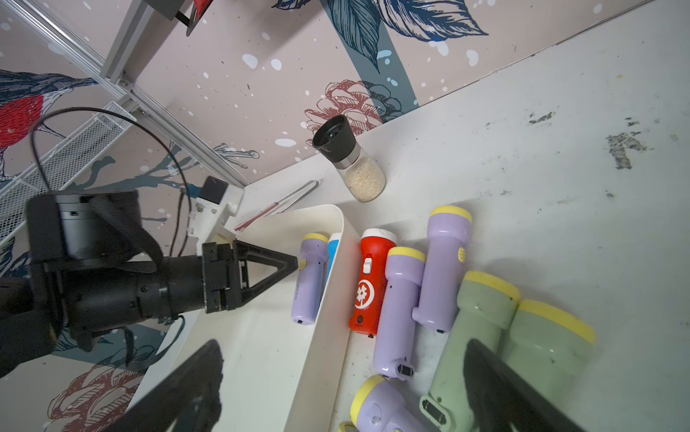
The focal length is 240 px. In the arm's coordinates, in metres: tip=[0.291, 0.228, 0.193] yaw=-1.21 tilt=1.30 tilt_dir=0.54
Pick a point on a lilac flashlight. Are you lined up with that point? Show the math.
Lilac flashlight: pixel (406, 260)
Spot straight below the gripper: (449, 411)
Error right in the picture ≈ -0.008 m
Error up in the picture ≈ 0.124 m
Picture right, in the arm's axes = (cos(yaw), sin(yaw)) = (cos(-1.21), sin(-1.21)) = (0.353, -0.936)
Picture up, in the arm's axes = (-sin(yaw), cos(yaw)) = (0.936, 0.353)
Move = error right · picture right + error up · picture up = -0.008 · (0.353, -0.936) + 0.124 · (0.936, 0.353) = (0.113, 0.051) m
New position = tip + move = (0.291, 0.228) + (0.113, 0.051) = (0.404, 0.279) m
Distance to move = √(0.113² + 0.051²) = 0.124 m
Lined up (within 0.02 m)? 0.124 ≥ 0.02, so no
